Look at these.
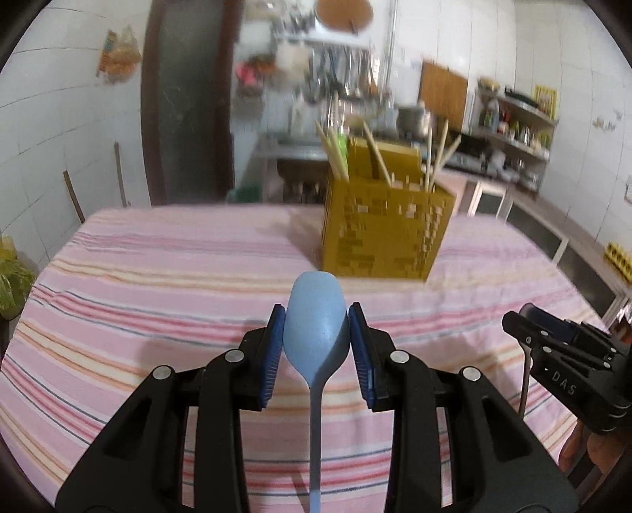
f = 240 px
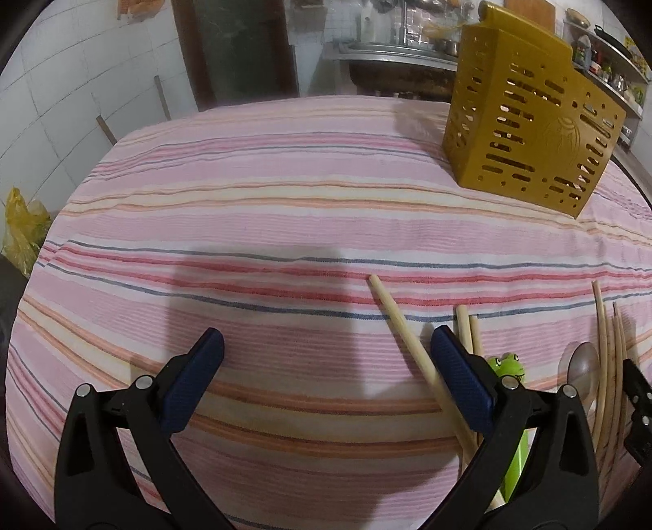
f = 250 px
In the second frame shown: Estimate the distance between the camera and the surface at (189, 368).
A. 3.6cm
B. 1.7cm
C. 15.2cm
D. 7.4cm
D.
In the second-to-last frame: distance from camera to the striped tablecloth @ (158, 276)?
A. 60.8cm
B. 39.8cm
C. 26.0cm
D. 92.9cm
C.
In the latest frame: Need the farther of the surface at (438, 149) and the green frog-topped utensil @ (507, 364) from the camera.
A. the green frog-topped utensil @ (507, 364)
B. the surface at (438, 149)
B.
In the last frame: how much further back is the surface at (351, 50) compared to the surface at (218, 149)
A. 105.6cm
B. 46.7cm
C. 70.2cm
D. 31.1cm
B.
